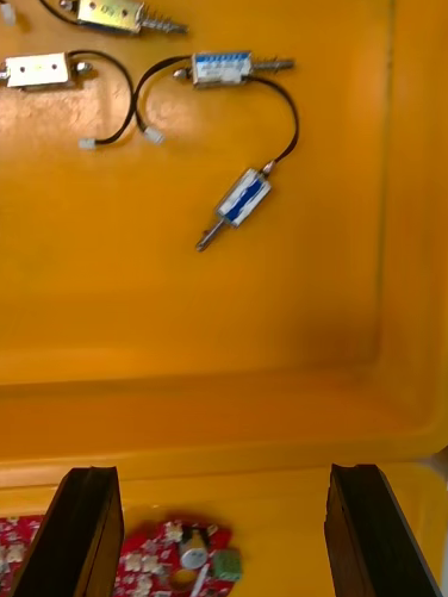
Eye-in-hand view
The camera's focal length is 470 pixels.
For pixel column 279, row 536 versus pixel column 415, row 212, closer to the camera is pixel column 415, row 212.
The segment joining pixel column 93, row 140 and pixel column 365, row 379 has a length of 200 millimeters.
Depth-wise, pixel column 365, row 379 exceeds pixel column 70, row 7 by 59 millimeters.
Along the camera's viewing axis, pixel column 412, row 441 is 232 millimeters out.
